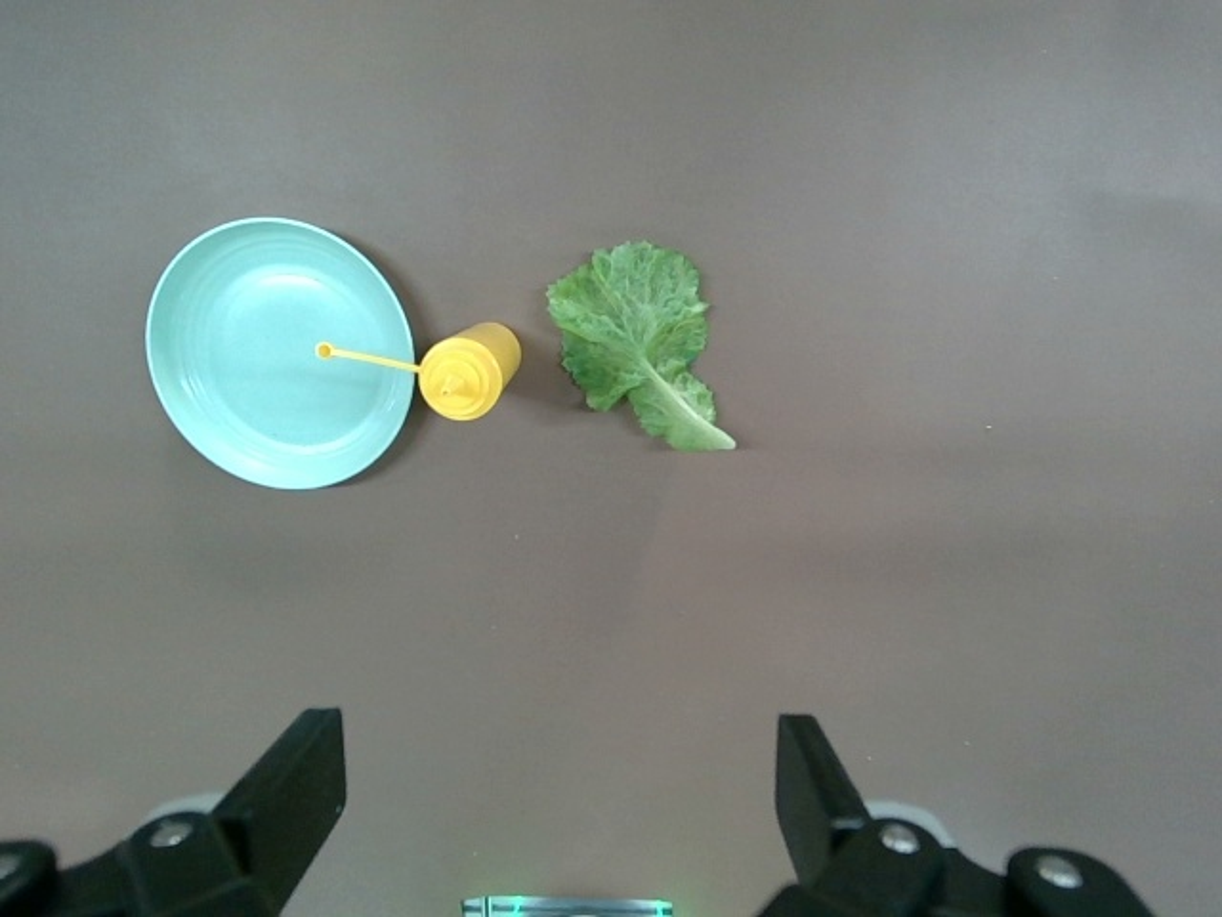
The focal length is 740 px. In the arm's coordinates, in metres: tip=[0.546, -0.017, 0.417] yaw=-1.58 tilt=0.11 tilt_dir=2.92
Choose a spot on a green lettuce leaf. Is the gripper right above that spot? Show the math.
Green lettuce leaf: at (634, 346)
Spot straight below the gripper: (608, 420)
Gap right in the image ~ 0.020 m
Gap up in the image ~ 0.058 m
Image right, in the arm's axes = (cos(yaw), sin(yaw)) = (cos(-1.58), sin(-1.58)) = (-0.009, -1.000)
Image up, in the arm's axes = (-sin(yaw), cos(yaw)) = (1.000, -0.009)
Move = gap right * image right + gap up * image up = 0.020 * (-0.009, -1.000) + 0.058 * (1.000, -0.009) = (0.058, -0.021) m
Goal = tip + move = (0.546, -0.017) + (0.058, -0.021) = (0.604, -0.038) m
Length of the move = sqrt(0.058**2 + (-0.021)**2) = 0.062 m
Lined up (within 0.02 m)? 0.062 >= 0.02, so no
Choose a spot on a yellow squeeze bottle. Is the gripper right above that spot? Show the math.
Yellow squeeze bottle: at (466, 369)
Spot straight below the gripper: (608, 420)
Gap right in the image ~ -0.076 m
Gap up in the image ~ 0.055 m
Image right, in the arm's axes = (cos(yaw), sin(yaw)) = (cos(-1.58), sin(-1.58)) = (-0.009, -1.000)
Image up, in the arm's axes = (-sin(yaw), cos(yaw)) = (1.000, -0.009)
Move = gap right * image right + gap up * image up = -0.076 * (-0.009, -1.000) + 0.055 * (1.000, -0.009) = (0.056, 0.076) m
Goal = tip + move = (0.546, -0.017) + (0.056, 0.076) = (0.602, 0.059) m
Length of the move = sqrt(0.056**2 + 0.076**2) = 0.094 m
Lined up (within 0.02 m)? 0.094 >= 0.02, so no
